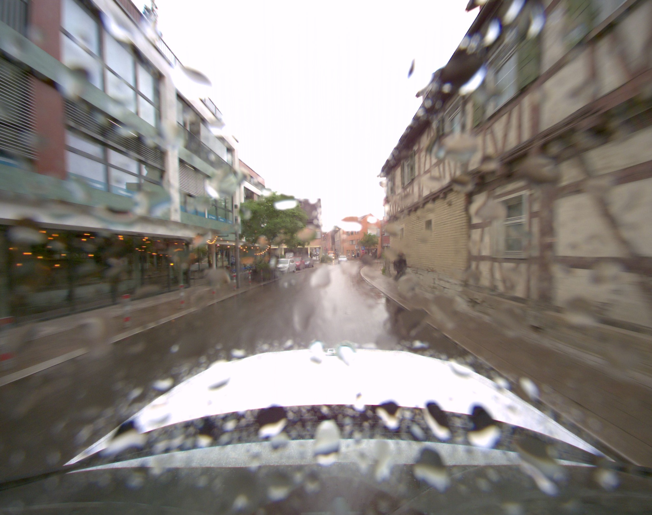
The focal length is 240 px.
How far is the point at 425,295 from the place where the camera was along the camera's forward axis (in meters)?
8.79

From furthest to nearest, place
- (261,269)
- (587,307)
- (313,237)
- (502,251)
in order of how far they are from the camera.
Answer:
(313,237) > (261,269) > (502,251) > (587,307)

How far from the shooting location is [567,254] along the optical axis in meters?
3.92

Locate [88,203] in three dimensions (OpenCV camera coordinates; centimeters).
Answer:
(-644, -139, 650)

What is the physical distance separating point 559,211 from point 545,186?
0.59 meters

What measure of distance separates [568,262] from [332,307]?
521 centimetres

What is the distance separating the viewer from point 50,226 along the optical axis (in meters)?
6.45

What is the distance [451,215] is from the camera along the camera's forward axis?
757 cm

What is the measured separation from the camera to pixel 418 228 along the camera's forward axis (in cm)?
1049

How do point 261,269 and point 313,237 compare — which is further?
point 313,237

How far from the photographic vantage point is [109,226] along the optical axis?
24.2 ft

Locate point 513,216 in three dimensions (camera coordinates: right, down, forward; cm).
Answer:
(403, -86, 538)

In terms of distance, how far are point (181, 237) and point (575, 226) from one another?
13333mm

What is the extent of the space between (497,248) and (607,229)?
2412mm

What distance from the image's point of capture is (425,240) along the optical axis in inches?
383

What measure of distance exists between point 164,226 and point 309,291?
21.1 ft

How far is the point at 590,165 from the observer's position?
3.58 meters

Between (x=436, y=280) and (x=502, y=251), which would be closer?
(x=502, y=251)

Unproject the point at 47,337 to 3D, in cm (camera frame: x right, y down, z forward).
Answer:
(-453, 129, 391)

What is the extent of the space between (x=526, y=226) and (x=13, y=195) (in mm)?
10644

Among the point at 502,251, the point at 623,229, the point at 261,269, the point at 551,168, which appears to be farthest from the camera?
the point at 261,269

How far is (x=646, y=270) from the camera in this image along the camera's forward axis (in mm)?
2948

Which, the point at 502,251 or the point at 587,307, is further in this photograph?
the point at 502,251
